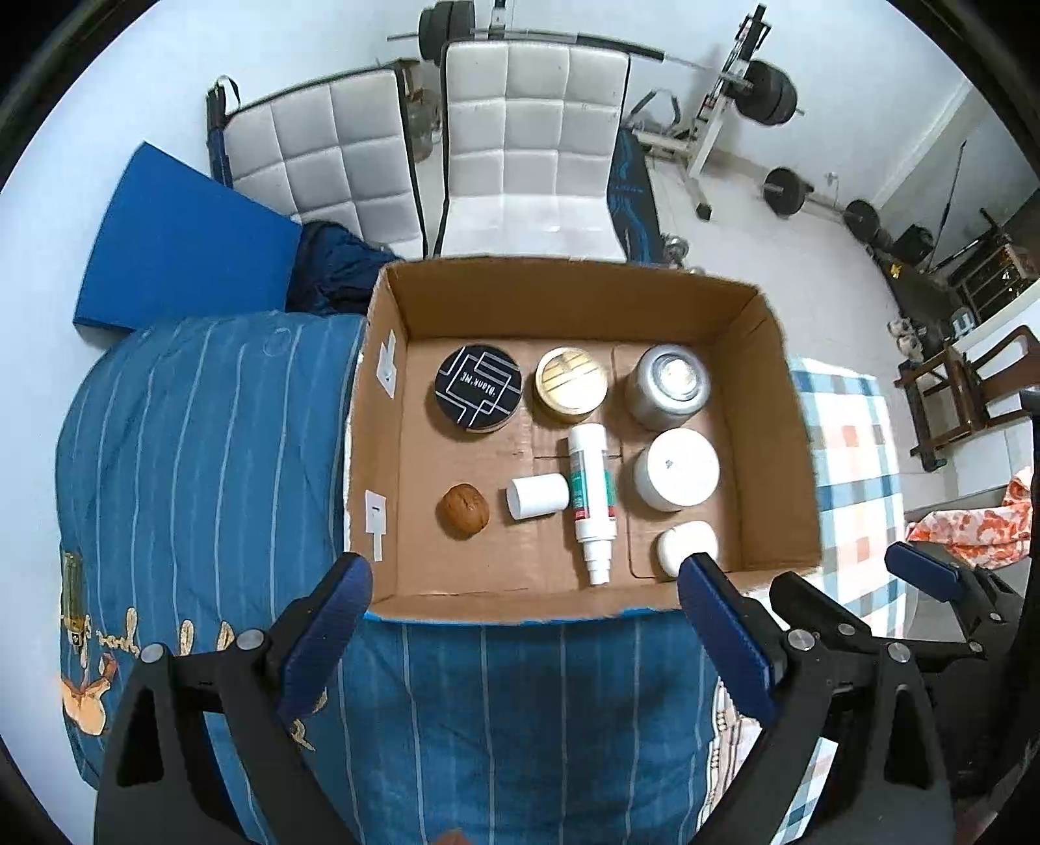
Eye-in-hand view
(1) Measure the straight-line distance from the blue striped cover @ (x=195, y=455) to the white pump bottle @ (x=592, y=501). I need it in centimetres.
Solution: About 38.6 centimetres.
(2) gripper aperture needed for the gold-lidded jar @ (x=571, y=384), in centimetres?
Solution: About 6.4 centimetres.
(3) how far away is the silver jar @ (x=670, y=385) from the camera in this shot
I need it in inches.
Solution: About 12.3 inches.
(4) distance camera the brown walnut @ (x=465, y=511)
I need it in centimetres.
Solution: About 30.0 centimetres.
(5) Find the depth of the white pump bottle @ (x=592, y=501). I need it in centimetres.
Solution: About 30.7 centimetres.
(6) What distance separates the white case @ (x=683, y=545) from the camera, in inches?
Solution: About 12.1 inches.
